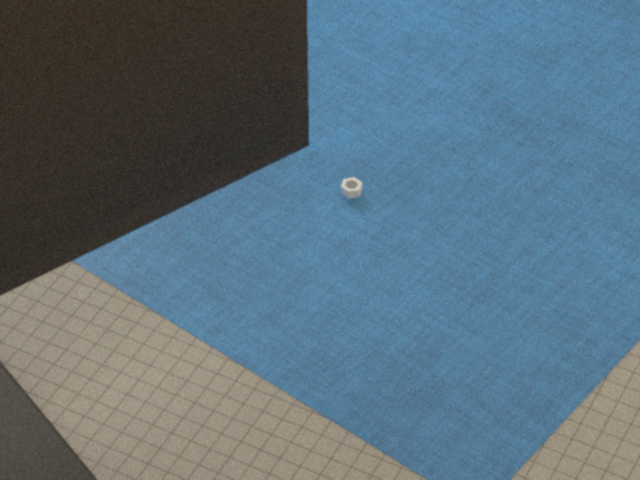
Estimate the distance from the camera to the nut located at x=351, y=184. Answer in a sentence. The distance between the camera and the nut located at x=351, y=184 comes out to 0.930 metres.
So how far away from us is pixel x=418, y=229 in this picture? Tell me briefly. The image puts pixel x=418, y=229 at a depth of 0.909 metres.
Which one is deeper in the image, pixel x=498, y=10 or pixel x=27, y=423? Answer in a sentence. Between pixel x=27, y=423 and pixel x=498, y=10, the more distant from the lens is pixel x=498, y=10.
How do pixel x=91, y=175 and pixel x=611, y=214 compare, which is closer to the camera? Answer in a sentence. Of pixel x=91, y=175 and pixel x=611, y=214, the one in front from the camera's view is pixel x=91, y=175.
